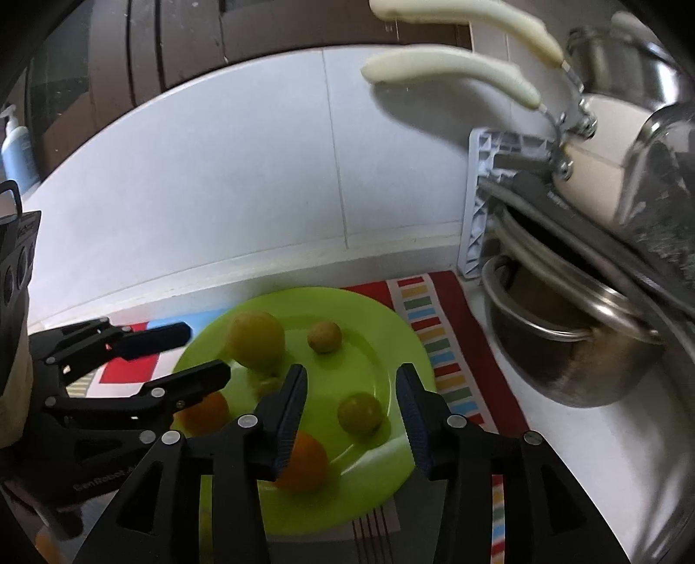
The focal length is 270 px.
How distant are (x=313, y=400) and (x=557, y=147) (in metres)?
0.27

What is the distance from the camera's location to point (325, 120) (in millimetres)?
190

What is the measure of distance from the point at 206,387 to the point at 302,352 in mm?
109

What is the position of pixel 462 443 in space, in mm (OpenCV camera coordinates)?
(32, 43, 65)

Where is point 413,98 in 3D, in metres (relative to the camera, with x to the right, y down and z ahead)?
(0.054, -0.176, 0.184)

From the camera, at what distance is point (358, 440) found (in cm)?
16.0

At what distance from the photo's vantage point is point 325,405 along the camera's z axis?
7.35 inches

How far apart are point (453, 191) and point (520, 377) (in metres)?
0.19

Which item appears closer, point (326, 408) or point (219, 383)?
point (219, 383)

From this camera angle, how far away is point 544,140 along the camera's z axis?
0.18 m

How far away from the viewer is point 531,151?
0.605 ft

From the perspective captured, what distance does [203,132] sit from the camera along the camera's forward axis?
173mm

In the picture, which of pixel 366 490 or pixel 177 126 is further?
pixel 177 126

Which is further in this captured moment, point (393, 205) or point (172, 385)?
point (393, 205)

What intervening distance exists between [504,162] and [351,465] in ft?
0.89

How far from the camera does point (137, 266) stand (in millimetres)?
234

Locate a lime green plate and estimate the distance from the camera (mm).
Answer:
(374,330), 225 mm

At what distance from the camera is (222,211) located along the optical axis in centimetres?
22.3

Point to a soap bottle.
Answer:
[18, 148]
